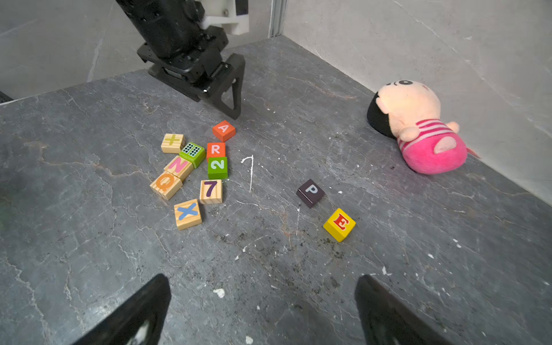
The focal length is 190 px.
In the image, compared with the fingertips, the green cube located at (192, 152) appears higher.
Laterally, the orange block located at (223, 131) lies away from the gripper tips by 7.7 centimetres left.
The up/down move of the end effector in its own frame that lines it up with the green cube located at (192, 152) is 2.1 centimetres down.
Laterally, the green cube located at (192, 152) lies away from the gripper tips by 11.6 centimetres left.
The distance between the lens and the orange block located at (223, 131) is 33.9 centimetres.
